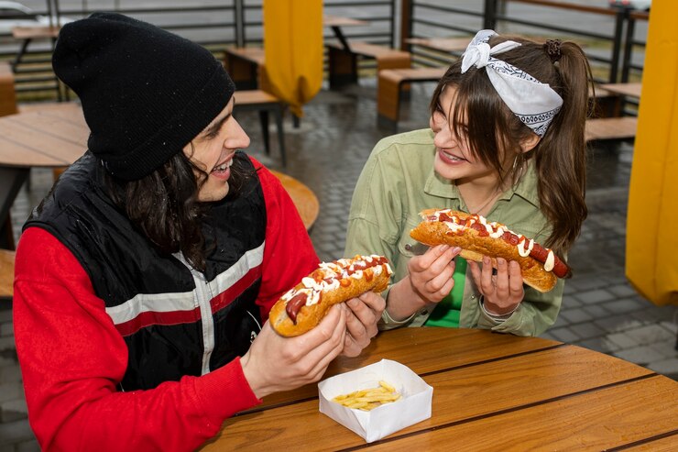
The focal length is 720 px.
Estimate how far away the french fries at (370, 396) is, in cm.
204.1
